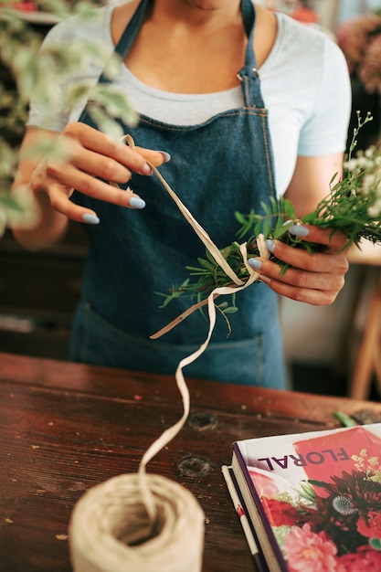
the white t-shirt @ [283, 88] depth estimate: 1.001 meters
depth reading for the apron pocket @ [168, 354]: 1.080 meters
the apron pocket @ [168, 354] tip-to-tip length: 0.294 meters
